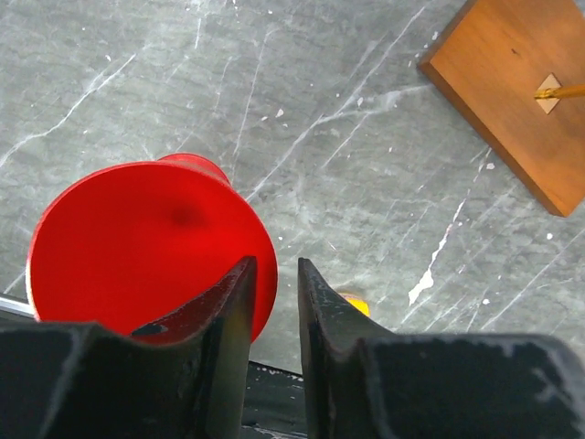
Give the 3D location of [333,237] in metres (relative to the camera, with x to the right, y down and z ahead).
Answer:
(0.037, 0.014, 0.315)

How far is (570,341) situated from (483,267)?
0.557 ft

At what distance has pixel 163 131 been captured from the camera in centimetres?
26.4

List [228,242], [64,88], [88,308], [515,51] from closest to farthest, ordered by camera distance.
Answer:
[88,308] → [228,242] → [64,88] → [515,51]

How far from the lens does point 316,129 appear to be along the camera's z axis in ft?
0.95

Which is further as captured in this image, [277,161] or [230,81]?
[277,161]

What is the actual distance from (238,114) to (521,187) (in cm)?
27.9

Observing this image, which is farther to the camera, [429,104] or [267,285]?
[429,104]

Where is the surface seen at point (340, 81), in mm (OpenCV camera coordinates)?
(39, -111, 284)

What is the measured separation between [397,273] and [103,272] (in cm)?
26.3

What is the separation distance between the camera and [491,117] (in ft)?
0.98

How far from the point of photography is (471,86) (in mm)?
288

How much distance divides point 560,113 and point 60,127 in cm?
40.6

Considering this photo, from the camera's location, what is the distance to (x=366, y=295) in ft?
1.10

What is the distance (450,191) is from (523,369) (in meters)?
0.32

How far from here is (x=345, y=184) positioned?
305 mm

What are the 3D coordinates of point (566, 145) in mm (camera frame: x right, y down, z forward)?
(250, -69, 322)

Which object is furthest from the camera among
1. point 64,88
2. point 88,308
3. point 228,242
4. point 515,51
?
point 515,51

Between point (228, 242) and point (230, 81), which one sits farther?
point (230, 81)

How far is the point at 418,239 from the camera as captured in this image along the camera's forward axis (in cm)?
33.4

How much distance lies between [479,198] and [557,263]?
0.13 m

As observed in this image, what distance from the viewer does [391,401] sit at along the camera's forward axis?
1.43 inches

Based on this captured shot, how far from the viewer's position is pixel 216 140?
27.4 cm
